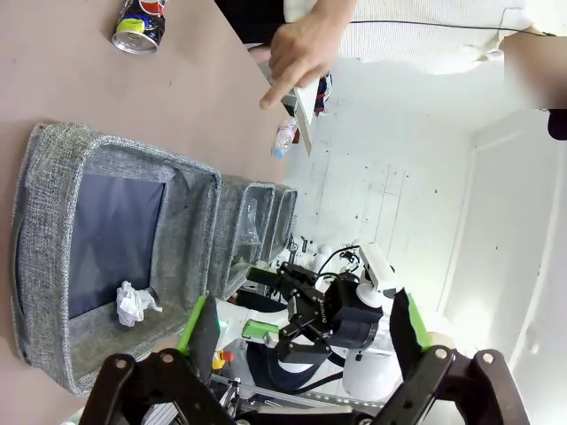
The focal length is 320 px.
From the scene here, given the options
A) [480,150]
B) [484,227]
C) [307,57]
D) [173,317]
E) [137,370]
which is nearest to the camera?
[137,370]

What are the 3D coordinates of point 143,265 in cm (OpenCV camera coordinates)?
(-20.1, 6.6, 41.8)

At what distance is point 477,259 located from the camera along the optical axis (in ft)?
9.515

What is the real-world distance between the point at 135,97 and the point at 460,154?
13.346ft

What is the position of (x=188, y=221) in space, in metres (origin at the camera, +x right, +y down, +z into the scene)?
(-0.148, 0.005, 0.471)

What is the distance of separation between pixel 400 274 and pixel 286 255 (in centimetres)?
213.2

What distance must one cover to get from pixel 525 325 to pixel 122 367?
2.546 meters

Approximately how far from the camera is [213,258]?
0.536 metres

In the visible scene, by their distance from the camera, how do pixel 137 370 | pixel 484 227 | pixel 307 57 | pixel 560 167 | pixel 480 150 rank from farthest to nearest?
pixel 480 150
pixel 484 227
pixel 560 167
pixel 307 57
pixel 137 370

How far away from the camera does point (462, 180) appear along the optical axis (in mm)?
3583

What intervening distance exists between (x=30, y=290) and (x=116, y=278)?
171 mm

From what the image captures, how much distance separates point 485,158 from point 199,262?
11.859ft

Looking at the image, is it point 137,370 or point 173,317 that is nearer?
point 137,370

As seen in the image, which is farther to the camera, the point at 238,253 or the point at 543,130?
the point at 543,130

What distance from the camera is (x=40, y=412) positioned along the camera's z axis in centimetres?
22.5

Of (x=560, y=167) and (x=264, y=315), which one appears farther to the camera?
(x=560, y=167)

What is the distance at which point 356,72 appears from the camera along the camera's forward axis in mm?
2942

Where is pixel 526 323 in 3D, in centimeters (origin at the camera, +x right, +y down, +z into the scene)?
(172.6, 75.7, 176.1)

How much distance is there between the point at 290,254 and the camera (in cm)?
222.9

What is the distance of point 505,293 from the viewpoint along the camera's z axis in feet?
7.190

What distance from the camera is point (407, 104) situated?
3.379m

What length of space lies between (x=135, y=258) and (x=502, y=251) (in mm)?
2936

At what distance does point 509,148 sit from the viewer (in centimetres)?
253.6
